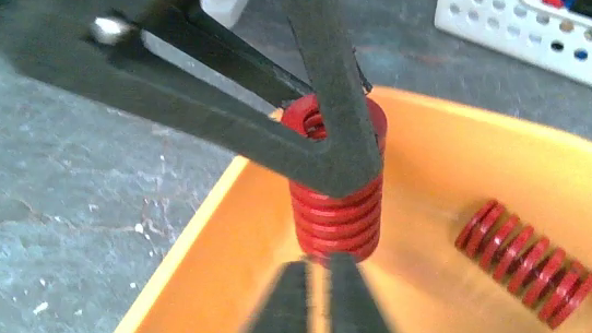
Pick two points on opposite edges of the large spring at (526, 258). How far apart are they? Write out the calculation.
Actual span ≈ 2.6 cm
Edge pixels: (507, 284), (545, 236)
Span in the image = √((545 - 507)² + (284 - 236)²) = 61 px
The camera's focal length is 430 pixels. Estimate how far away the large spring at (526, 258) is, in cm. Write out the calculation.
Distance = focal length · actual span / span in the image = 430 · 2.6 / 61 = 18.3 cm
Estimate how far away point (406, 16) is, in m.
0.337
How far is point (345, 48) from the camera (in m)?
0.083
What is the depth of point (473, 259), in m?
0.198
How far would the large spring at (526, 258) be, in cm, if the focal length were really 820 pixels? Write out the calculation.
Distance = focal length · actual span / span in the image = 820 · 2.6 / 61 = 35.0 cm
